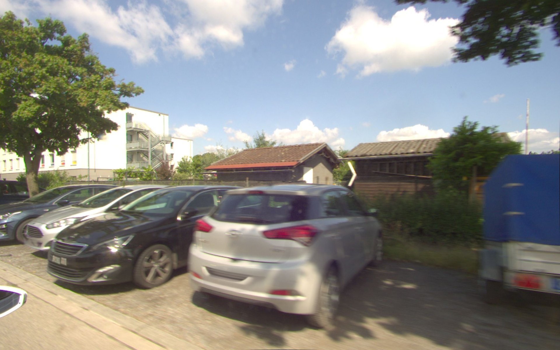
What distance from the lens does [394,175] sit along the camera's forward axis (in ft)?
34.0

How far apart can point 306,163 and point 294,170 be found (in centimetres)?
206

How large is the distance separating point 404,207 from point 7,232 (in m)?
10.0

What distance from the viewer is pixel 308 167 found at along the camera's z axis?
1341cm

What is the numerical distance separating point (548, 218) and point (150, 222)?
190 inches

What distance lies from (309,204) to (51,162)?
5162 cm

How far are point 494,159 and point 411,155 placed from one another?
8.17ft

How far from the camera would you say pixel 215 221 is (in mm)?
3316

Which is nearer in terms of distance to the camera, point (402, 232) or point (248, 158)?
point (402, 232)

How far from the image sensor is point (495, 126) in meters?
7.69

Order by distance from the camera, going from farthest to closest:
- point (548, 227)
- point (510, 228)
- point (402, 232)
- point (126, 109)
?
point (126, 109), point (402, 232), point (510, 228), point (548, 227)

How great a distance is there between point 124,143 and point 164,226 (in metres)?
42.9

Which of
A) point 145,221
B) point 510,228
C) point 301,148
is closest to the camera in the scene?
point 510,228

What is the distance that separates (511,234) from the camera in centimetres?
298

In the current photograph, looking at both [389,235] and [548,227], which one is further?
[389,235]

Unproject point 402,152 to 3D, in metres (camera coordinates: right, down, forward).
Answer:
(4.31, -0.94, 10.08)

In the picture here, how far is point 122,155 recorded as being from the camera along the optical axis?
41184mm

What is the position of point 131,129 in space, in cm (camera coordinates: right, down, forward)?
(-2118, -698, 4091)

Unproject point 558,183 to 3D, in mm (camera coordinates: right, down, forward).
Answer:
(2688, 33, 2764)

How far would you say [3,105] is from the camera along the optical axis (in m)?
8.45

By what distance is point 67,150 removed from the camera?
12.0m

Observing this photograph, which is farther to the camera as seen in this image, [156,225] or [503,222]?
[156,225]

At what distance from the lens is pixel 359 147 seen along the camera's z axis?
12433 millimetres
